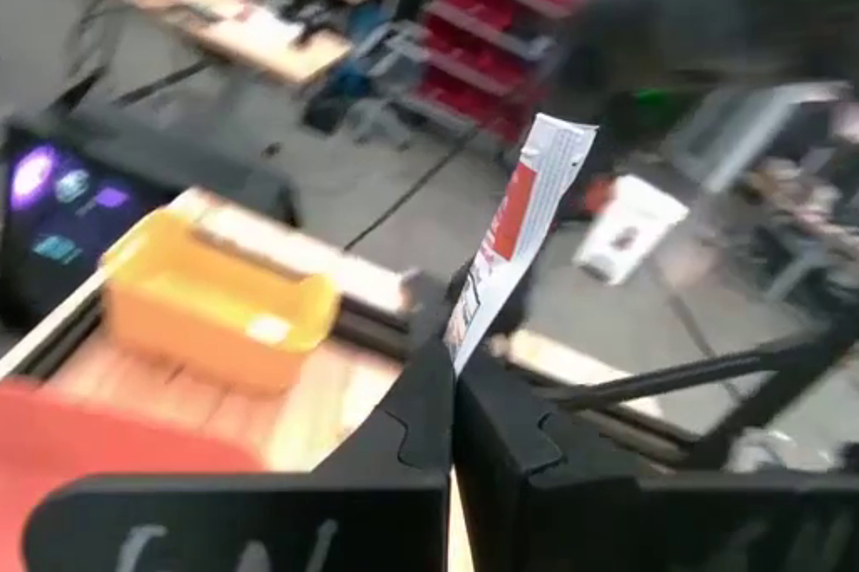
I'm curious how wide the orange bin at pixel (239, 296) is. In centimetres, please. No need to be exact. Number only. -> 20
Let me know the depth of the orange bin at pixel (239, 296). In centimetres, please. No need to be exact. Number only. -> 60
